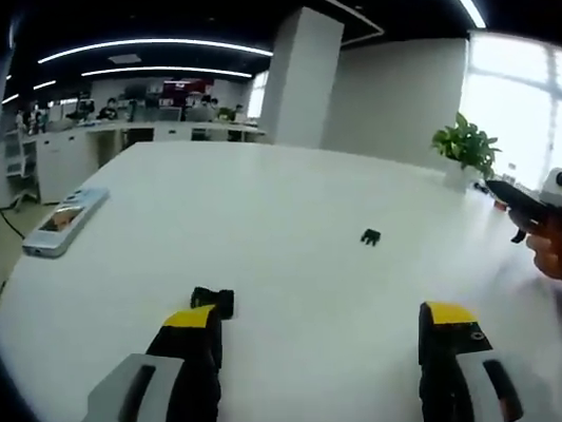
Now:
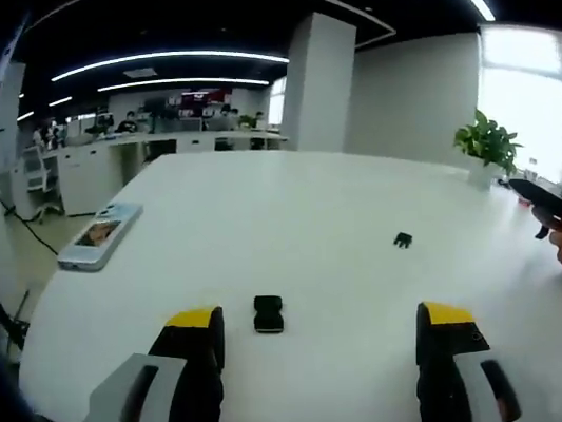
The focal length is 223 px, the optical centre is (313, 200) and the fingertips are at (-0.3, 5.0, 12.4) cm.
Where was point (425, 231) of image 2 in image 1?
[397, 230]
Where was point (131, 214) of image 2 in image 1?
[96, 199]
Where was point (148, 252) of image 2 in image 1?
[109, 238]
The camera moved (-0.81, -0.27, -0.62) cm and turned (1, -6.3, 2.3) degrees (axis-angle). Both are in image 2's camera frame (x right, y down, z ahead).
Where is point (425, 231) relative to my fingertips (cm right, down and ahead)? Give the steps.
In image 1: (397, 230)
Lens distortion: too large to triangulate
Depth by eye ≈ 26.9 cm
Right of the camera ≈ 15.0 cm
Down from the camera ≈ 4.1 cm
Offset = (right, down, depth) - fingertips = (15.0, 4.1, 26.9) - (-0.3, 5.0, 12.4) = (15.3, -0.9, 14.5) cm
Between the fingers? no
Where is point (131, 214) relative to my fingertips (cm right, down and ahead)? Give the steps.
In image 1: (96, 199)
Lens distortion: too large to triangulate
Depth by eye ≈ 20.3 cm
Right of the camera ≈ -22.1 cm
Down from the camera ≈ 1.7 cm
Offset = (right, down, depth) - fingertips = (-22.1, 1.7, 20.3) - (-0.3, 5.0, 12.4) = (-21.8, -3.3, 7.9) cm
Between the fingers? no
